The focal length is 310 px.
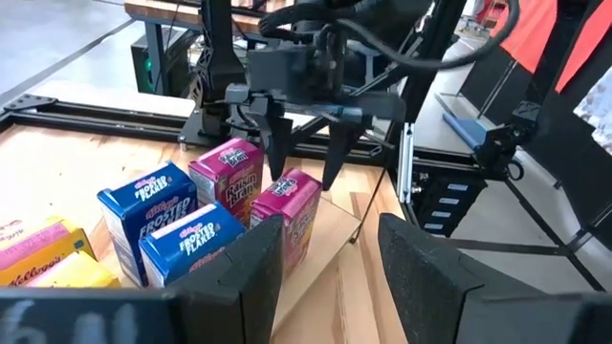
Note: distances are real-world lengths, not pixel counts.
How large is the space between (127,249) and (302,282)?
192 millimetres

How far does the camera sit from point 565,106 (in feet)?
7.485

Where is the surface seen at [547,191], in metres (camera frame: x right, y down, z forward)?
(1.764, 0.127, 2.257)

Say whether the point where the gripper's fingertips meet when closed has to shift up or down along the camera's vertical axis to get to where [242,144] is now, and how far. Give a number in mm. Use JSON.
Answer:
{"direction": "up", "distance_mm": 53}

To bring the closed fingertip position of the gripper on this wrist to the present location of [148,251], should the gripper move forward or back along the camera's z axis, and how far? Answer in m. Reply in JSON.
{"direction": "forward", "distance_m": 0.118}

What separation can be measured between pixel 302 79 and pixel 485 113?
3.461m

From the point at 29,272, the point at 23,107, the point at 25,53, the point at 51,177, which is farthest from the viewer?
the point at 25,53

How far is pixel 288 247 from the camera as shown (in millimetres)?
316

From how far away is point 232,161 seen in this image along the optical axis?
1.069 feet

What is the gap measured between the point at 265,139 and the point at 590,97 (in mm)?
2703

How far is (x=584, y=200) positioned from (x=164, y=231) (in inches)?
101.72

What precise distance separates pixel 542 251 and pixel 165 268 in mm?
2154

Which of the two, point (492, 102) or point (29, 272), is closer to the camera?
point (29, 272)

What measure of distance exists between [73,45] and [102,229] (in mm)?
3531

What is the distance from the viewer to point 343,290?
1.394ft

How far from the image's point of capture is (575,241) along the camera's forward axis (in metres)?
1.869

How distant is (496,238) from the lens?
1.794 metres

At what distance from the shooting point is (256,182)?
14.59 inches

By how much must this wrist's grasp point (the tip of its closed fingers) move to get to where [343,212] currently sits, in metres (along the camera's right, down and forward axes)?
(0.045, 0.040, 0.369)

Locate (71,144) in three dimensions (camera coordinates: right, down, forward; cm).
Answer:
(-43.2, -5.4, 55.8)

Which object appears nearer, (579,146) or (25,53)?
(579,146)

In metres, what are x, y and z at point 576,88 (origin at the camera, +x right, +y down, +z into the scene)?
(1.936, -0.622, 2.211)

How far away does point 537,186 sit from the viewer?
7.501 ft

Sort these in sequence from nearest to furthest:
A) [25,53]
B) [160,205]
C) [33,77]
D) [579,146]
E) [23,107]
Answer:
[160,205], [23,107], [579,146], [33,77], [25,53]

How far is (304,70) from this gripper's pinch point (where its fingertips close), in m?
0.169

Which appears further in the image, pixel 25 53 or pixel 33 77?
pixel 25 53

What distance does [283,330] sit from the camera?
36.9 cm
